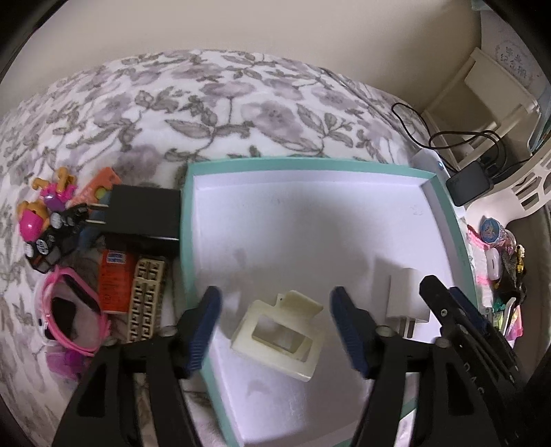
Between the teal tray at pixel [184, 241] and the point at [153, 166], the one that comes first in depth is the teal tray at pixel [184, 241].
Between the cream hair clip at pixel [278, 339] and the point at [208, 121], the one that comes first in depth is the cream hair clip at pixel [278, 339].
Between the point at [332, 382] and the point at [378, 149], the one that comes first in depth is the point at [332, 382].
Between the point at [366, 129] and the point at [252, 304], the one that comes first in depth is the point at [252, 304].
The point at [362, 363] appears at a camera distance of 0.064 m.
